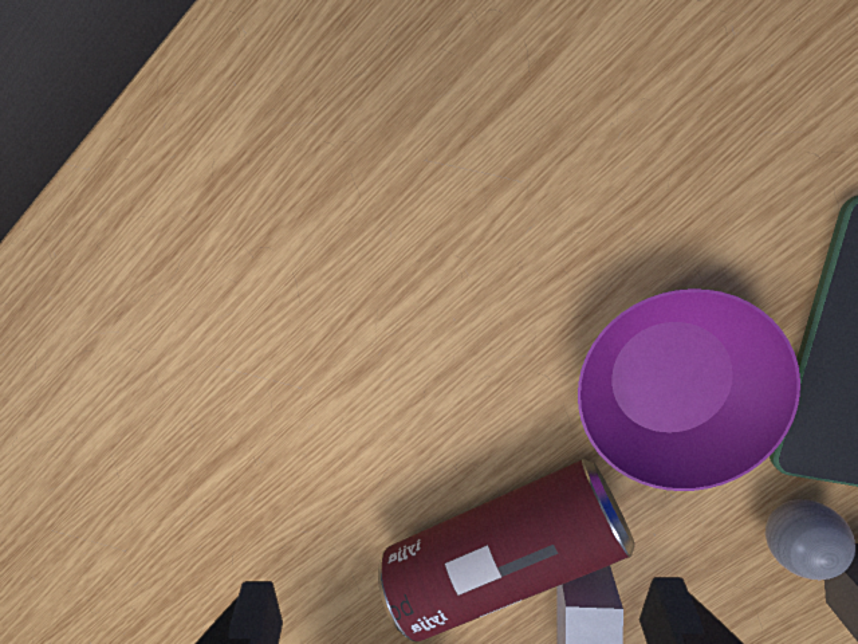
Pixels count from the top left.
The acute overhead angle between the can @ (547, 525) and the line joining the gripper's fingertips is 29 deg.
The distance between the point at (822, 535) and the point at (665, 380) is 4.1 in.
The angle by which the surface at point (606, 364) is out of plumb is 45 deg.
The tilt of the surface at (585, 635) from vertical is 90 deg.
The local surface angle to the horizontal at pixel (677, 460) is 49 deg.
